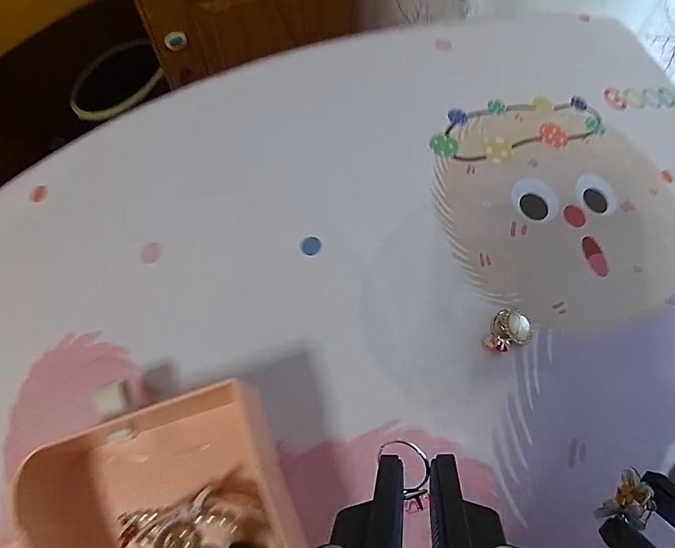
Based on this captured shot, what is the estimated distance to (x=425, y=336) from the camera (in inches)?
8.61

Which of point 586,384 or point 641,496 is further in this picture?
point 586,384

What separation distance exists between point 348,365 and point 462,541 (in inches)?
5.79

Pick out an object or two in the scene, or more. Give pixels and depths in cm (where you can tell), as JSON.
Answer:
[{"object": "thin silver ring", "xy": [407, 454]}, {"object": "table", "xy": [233, 210], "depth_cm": 24.5}, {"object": "pearl brooch", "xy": [512, 328], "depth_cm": 21.6}, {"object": "small flower-shaped ornament", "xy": [627, 491], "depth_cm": 11.9}, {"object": "pink box", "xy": [166, 482], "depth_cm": 19.5}]

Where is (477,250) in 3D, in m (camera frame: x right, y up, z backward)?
(0.074, 0.014, -0.234)

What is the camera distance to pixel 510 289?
0.226 m

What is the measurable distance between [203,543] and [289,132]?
0.729ft

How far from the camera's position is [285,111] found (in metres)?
0.268

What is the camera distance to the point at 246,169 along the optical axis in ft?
0.835

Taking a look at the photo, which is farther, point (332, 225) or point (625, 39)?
point (625, 39)

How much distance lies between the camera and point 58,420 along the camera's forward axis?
0.688 ft

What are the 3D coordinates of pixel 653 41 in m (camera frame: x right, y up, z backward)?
(0.263, 0.226, -0.293)

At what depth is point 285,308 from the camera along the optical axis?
226mm

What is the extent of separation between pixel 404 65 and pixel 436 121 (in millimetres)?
53

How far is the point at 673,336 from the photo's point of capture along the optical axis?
214 millimetres

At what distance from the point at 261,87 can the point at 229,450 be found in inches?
8.56

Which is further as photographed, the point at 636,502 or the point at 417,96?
the point at 417,96

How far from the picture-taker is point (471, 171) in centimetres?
25.1
